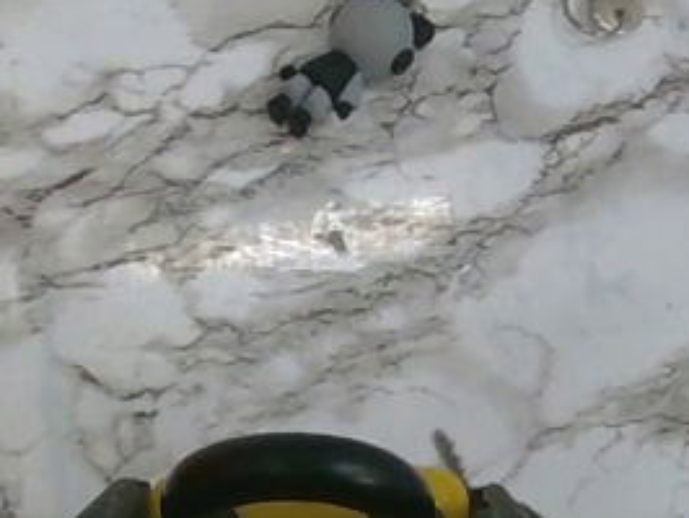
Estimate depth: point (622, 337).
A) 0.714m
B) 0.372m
B) 0.372m
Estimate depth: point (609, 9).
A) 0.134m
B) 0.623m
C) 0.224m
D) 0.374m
D) 0.374m
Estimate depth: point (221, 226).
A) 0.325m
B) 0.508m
A) 0.325m
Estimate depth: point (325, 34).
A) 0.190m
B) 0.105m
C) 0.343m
C) 0.343m
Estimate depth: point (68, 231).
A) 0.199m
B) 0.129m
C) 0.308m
C) 0.308m
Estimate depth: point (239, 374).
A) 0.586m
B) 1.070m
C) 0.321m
C) 0.321m
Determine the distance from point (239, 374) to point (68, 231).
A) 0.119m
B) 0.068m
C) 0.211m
B) 0.068m
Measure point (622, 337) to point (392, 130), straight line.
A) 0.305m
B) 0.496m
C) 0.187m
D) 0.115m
D) 0.115m
